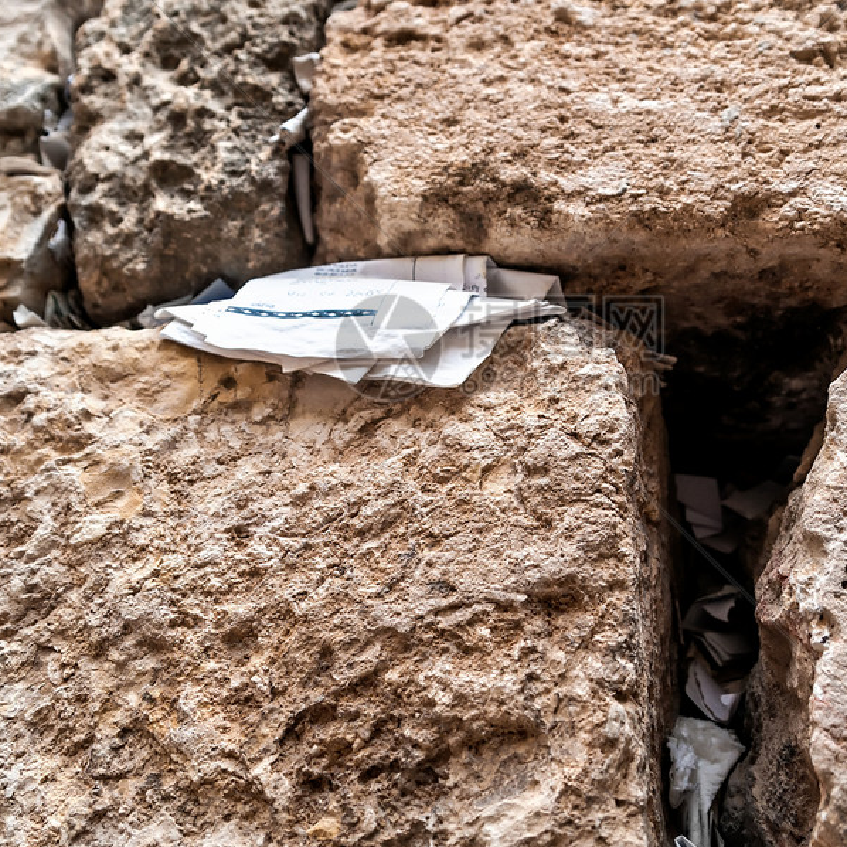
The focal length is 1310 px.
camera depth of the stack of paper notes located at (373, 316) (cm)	53
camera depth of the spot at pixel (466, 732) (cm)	45
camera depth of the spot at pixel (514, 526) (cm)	48
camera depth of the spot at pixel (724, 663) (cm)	57
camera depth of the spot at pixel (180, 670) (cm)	48
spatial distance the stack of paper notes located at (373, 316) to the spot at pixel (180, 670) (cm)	16
